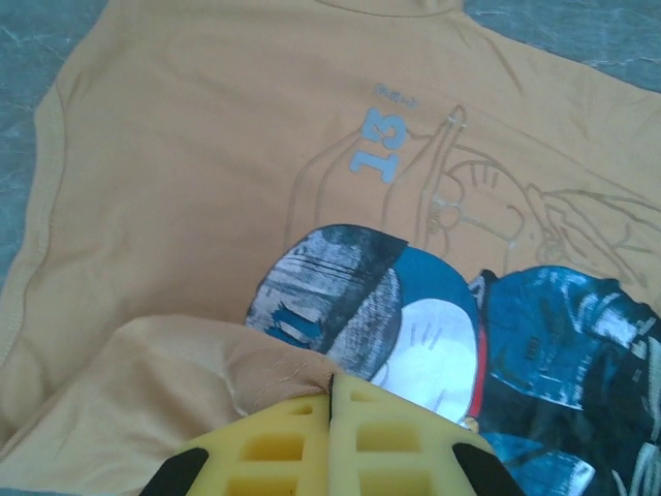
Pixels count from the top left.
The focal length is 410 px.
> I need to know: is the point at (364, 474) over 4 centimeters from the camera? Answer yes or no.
Yes.
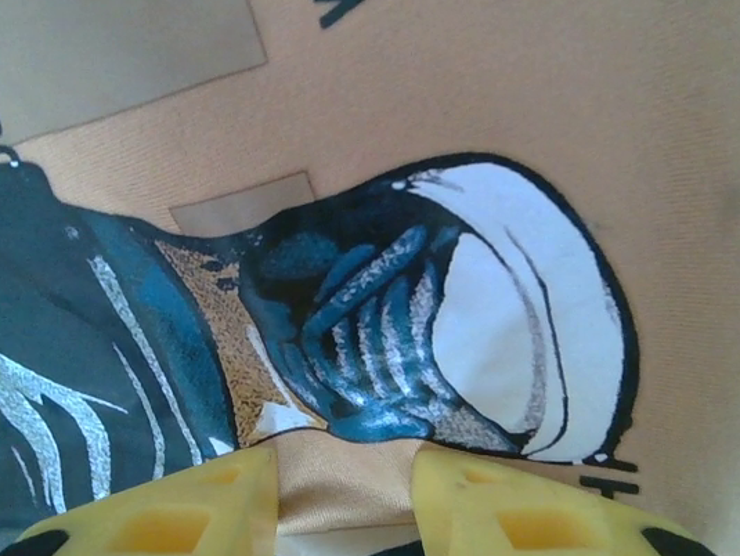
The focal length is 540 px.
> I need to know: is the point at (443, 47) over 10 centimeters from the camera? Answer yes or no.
No.
